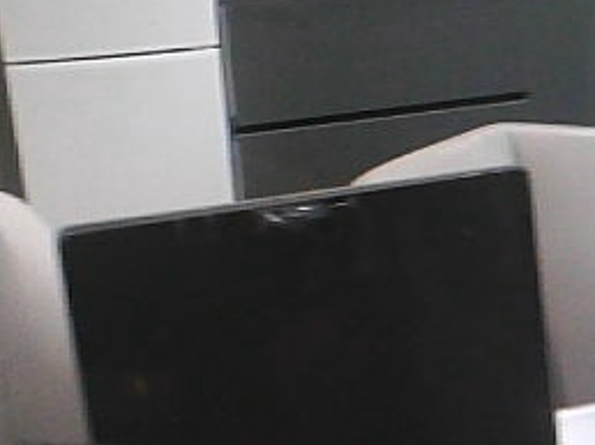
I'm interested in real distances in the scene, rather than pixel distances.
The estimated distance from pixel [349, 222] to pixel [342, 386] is 102 millimeters.
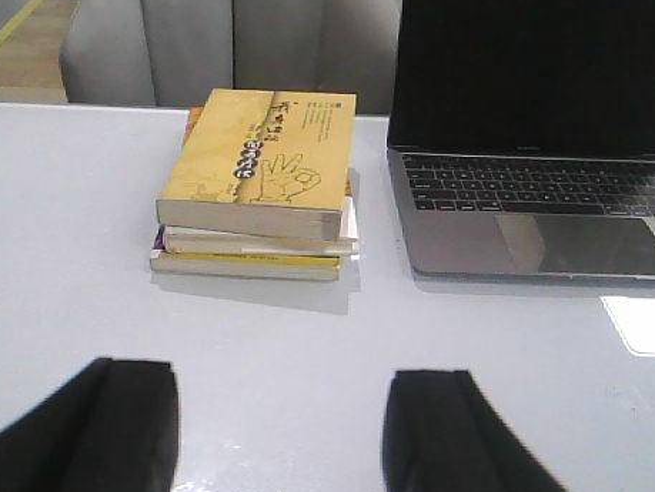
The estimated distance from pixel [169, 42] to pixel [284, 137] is 472 millimeters.
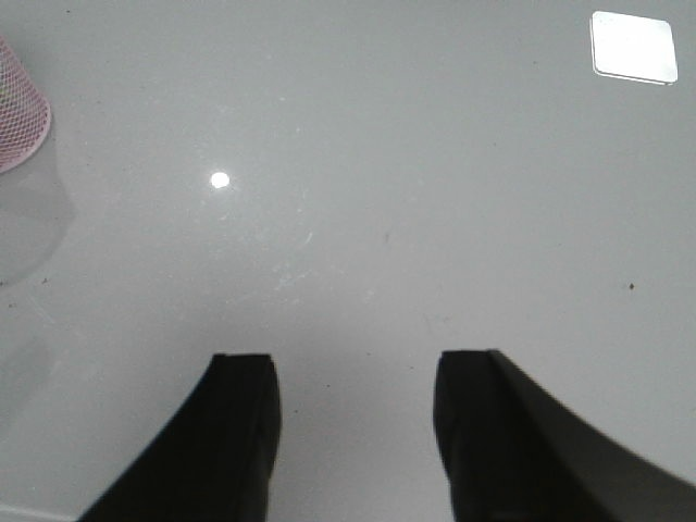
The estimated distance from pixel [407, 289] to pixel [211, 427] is 238 millimeters.
